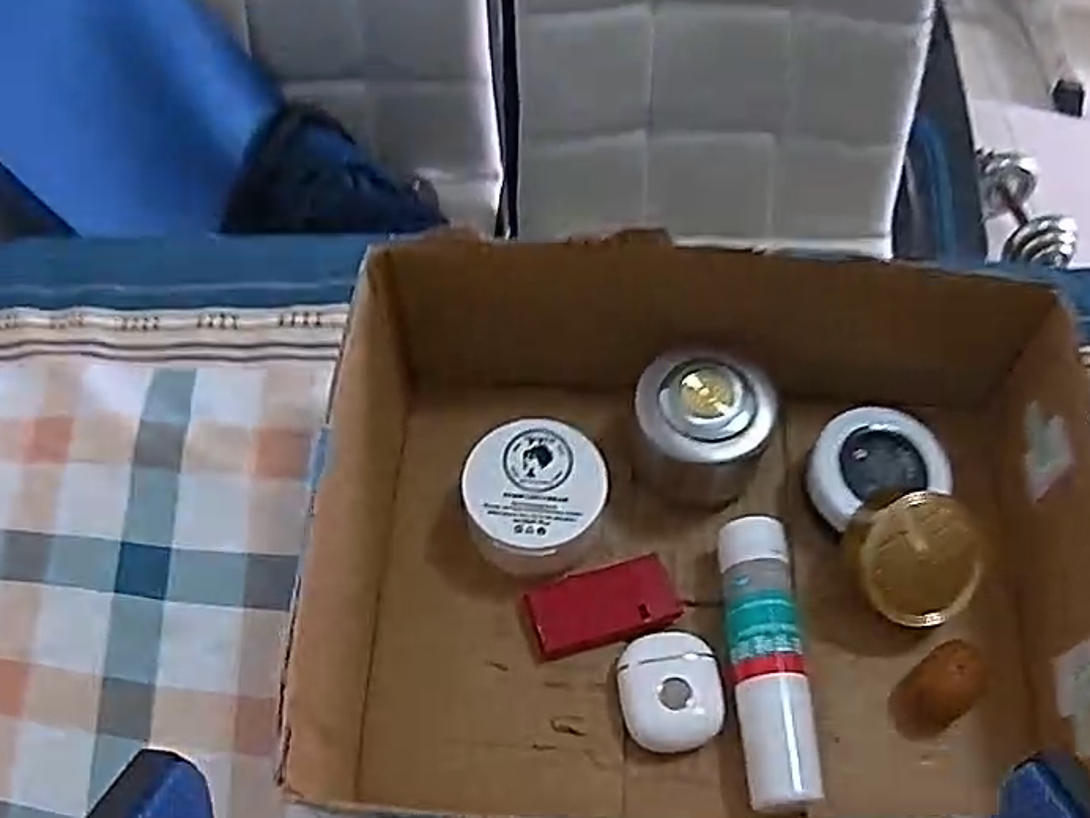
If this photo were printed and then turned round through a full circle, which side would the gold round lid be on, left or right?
right
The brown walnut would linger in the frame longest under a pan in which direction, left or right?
right
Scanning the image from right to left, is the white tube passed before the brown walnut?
no
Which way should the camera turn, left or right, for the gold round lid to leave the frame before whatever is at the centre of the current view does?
left
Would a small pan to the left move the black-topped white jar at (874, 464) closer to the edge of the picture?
yes
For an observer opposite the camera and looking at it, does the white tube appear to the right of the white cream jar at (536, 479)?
no
